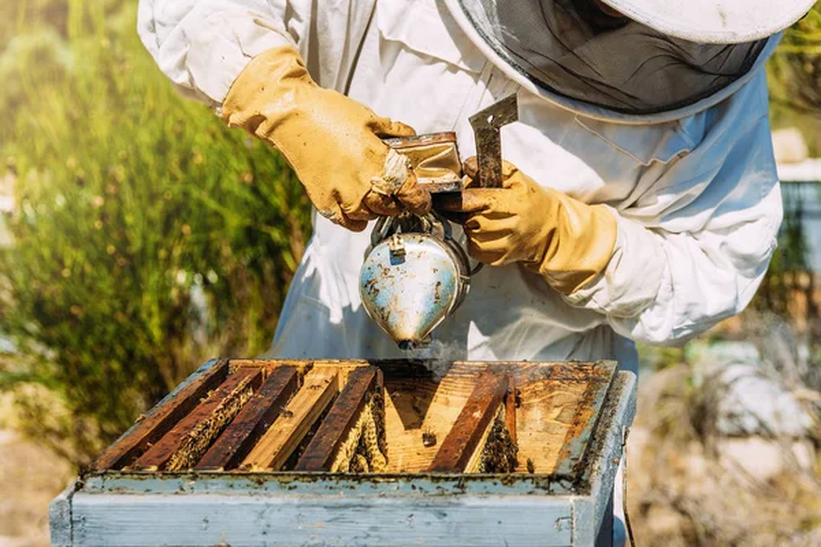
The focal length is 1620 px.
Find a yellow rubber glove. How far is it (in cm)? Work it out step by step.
Pixel: (326, 140)
Endpoints: (244, 71), (422, 214)
Span in pixels = √((422 - 244)² + (214 - 71)²) = 228 px
Real span ≈ 21.8 cm
Distance from the camera = focal length · real span / span in pixels = 1620 · 21.8 / 228 = 154.9 cm
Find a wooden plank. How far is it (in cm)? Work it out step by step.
Pixel: (163, 416)
Endpoints: (95, 469), (227, 361)
Span in pixels = √((227 - 95)² + (469 - 361)²) = 171 px
Real span ≈ 15.1 cm
Distance from the camera = focal length · real span / span in pixels = 1620 · 15.1 / 171 = 143.1 cm
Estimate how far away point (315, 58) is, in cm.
177.3
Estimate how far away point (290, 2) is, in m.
1.701
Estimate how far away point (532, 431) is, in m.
1.567
